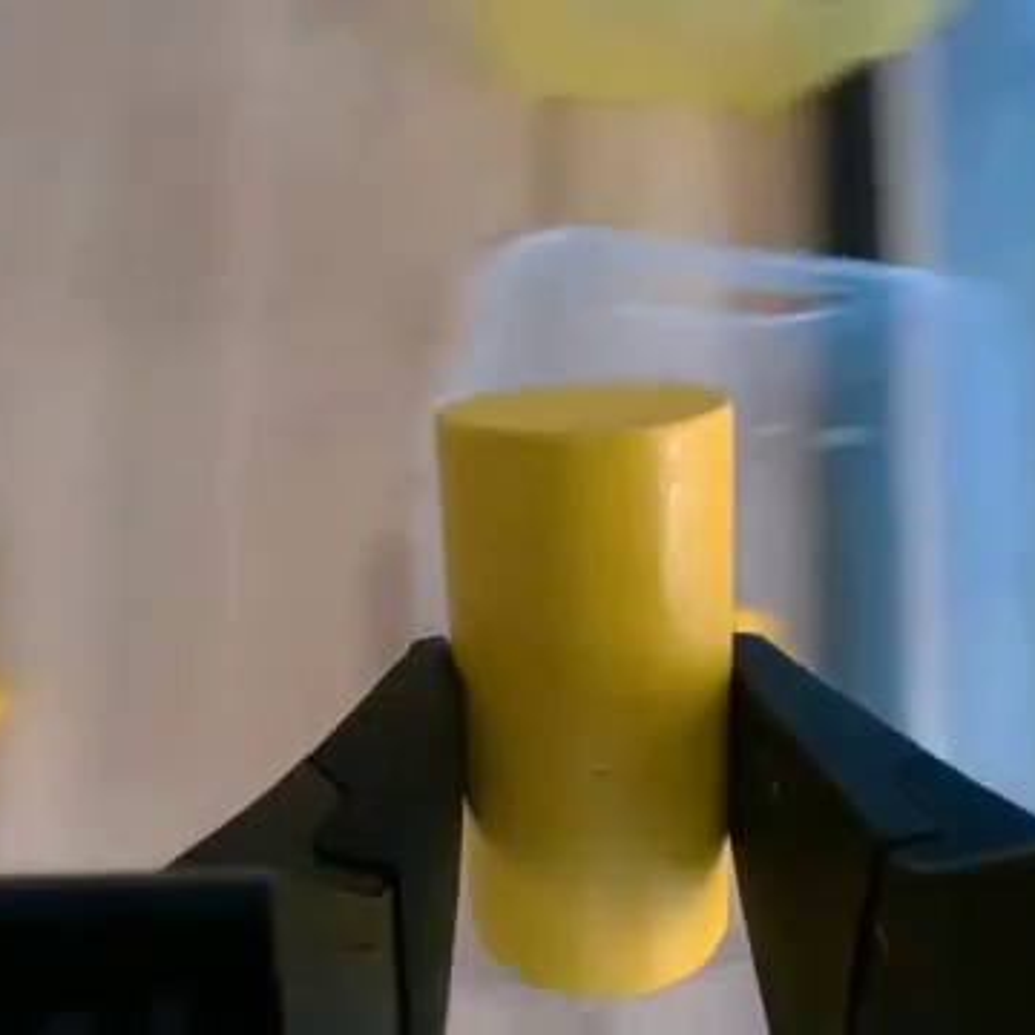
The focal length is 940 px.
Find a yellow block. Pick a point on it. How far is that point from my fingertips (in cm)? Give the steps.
Where the fingertips would meet: pixel (580, 680), depth ≈ 10.9 cm
Yellow block: pixel (585, 470), depth ≈ 8.1 cm
Ahead = object depth − fingertip depth = 8.1 − 10.9 = -2.8 cm
Right of the fingertips ≈ -0.2 cm
Down from the fingertips ≈ -2.3 cm
Distance = √(ahead² + right² + down²) = √((-2.8)² + (-0.2)² + (-2.3)²) = 3.6 cm
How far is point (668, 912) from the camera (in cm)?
9.1
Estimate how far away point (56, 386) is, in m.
0.245
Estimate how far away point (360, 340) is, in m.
0.268
